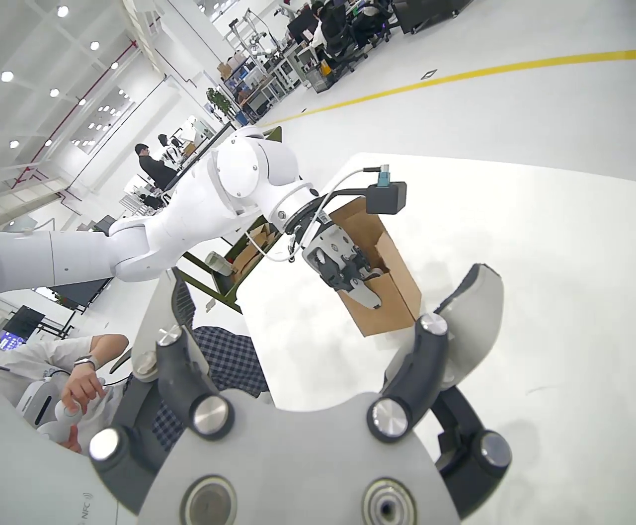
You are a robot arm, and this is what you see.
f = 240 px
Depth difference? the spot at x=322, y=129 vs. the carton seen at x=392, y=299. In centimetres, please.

235.1

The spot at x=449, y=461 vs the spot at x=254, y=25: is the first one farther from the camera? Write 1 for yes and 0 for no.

0

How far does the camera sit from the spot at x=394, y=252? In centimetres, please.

32.6

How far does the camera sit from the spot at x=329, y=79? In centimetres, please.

313.6

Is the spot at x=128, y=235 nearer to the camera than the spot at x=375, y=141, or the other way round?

spot at x=128, y=235

